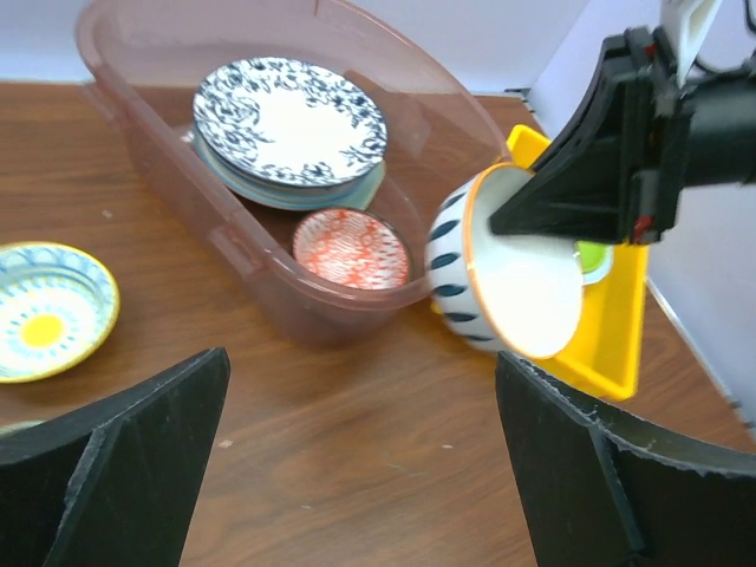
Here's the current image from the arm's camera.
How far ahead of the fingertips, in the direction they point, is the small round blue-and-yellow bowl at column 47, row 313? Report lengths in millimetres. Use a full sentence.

In the gripper's forward direction, the gap from the tips to the small round blue-and-yellow bowl at column 47, row 313 measures 170 mm.

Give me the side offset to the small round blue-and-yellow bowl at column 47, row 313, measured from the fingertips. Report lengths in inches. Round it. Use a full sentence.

I need to move sideways to line up with the small round blue-and-yellow bowl at column 47, row 313, and the move is 11 in left.

